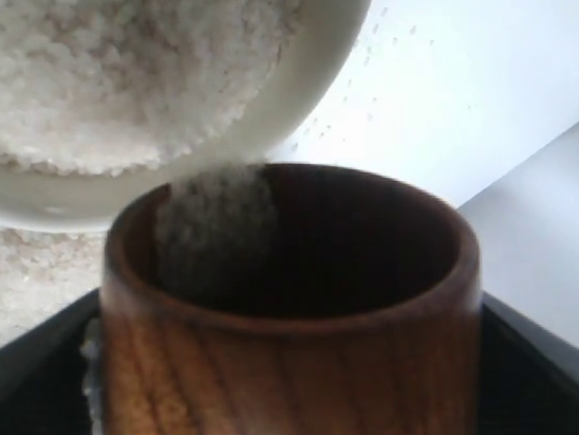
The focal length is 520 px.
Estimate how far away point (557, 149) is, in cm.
63.2
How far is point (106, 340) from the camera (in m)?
0.09
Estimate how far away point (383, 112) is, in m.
0.34
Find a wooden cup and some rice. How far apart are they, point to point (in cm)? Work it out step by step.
Wooden cup: at (332, 374), depth ≈ 7.0 cm
Rice: at (8, 278), depth ≈ 18.7 cm
Difference in the image plane ≈ 10.4 cm
Depth difference = 18.7 − 7.0 = 11.7 cm
Straight-line distance = √(difference in the image plane² + depth difference²) = √(10.4² + 11.7²) = 15.7 cm
